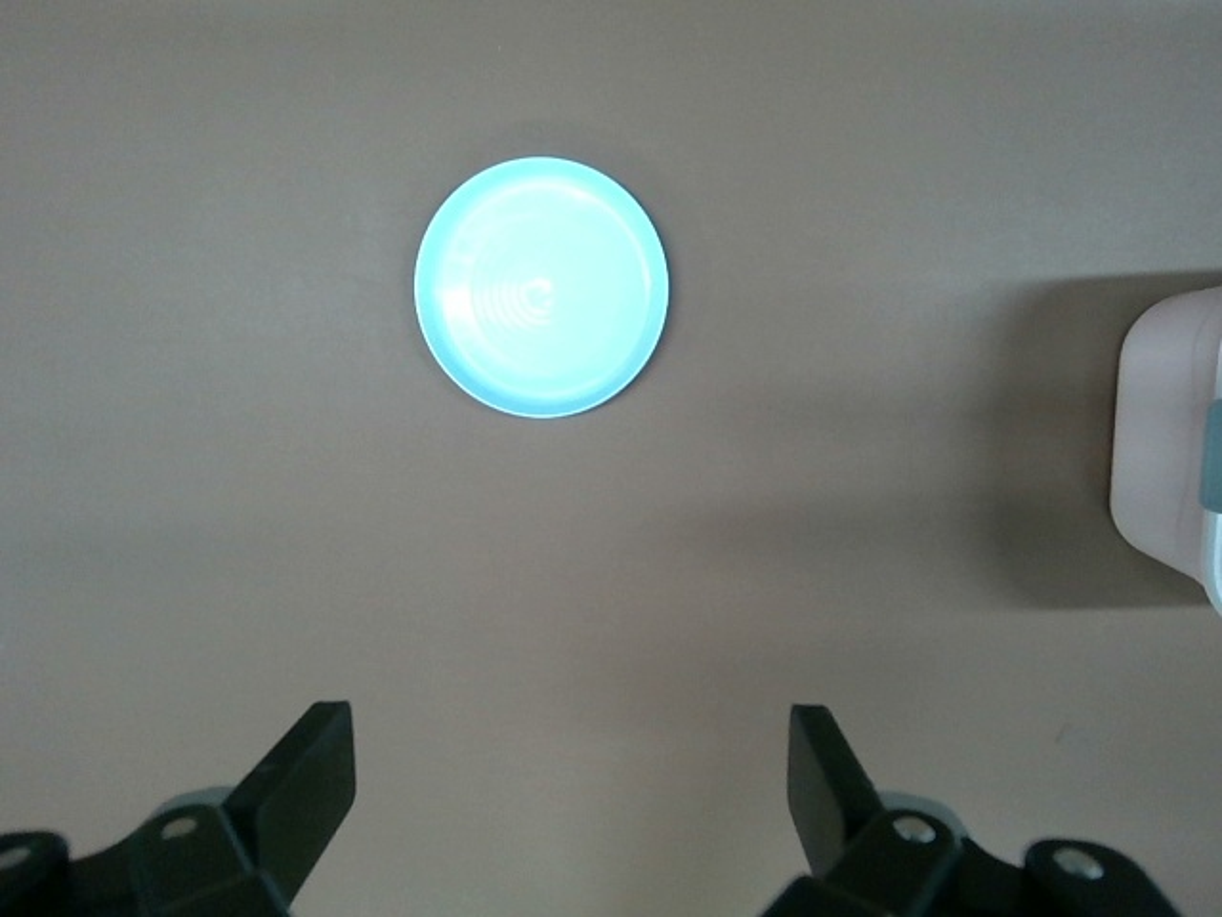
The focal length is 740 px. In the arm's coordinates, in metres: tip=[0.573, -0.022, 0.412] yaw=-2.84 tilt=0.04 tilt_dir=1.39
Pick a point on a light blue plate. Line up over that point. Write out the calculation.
Light blue plate: at (541, 266)
Where the gripper would land: (615, 479)
Gap right in the image ~ -0.051 m
Gap up in the image ~ 0.162 m
Image right, in the arm's axes = (cos(yaw), sin(yaw)) = (cos(-2.84), sin(-2.84)) = (-0.955, -0.297)
Image up, in the arm's axes = (-sin(yaw), cos(yaw)) = (0.297, -0.955)
Move = gap right * image right + gap up * image up = -0.051 * (-0.955, -0.297) + 0.162 * (0.297, -0.955) = (0.097, -0.140) m
New position = tip + move = (0.573, -0.022) + (0.097, -0.140) = (0.670, -0.162) m
Distance to move = sqrt(0.097**2 + (-0.140)**2) = 0.170 m
Lined up before moving (within 0.02 m)? 0.170 >= 0.02, so no
